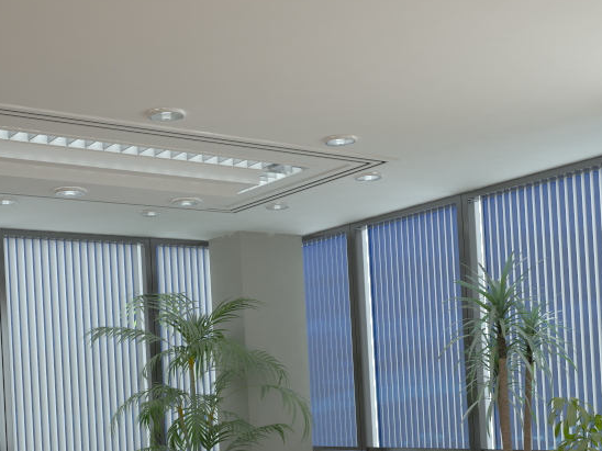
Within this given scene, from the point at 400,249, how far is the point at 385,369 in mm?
1190

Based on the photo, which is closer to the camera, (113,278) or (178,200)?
(178,200)

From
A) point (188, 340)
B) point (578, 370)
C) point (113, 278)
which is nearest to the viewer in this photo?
point (578, 370)

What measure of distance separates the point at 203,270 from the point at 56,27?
6195 mm

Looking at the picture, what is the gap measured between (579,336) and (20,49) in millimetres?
4971

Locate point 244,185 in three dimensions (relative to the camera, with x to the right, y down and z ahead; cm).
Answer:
(-43, -29, 747)

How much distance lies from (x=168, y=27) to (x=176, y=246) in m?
5.86

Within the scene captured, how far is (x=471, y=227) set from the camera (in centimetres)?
865

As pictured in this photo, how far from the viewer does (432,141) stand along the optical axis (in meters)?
6.89

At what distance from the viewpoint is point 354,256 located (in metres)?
9.82

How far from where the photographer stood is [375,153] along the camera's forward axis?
713cm

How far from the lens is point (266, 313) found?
32.8 ft

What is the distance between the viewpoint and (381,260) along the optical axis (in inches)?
383

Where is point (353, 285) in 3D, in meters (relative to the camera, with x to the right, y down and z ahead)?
(0.53, 0.61, 9.80)

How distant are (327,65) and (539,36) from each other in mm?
1066

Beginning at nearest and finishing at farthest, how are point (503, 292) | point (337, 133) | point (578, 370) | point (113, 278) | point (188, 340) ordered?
1. point (337, 133)
2. point (503, 292)
3. point (578, 370)
4. point (188, 340)
5. point (113, 278)

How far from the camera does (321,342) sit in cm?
1039

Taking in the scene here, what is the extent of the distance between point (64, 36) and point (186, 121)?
1505 mm

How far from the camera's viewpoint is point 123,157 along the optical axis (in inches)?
267

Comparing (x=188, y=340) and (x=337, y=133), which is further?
(x=188, y=340)

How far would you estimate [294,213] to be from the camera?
30.2 feet

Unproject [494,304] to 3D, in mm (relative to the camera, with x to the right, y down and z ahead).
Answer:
(1437, 586, 7210)

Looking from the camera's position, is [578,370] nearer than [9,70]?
No
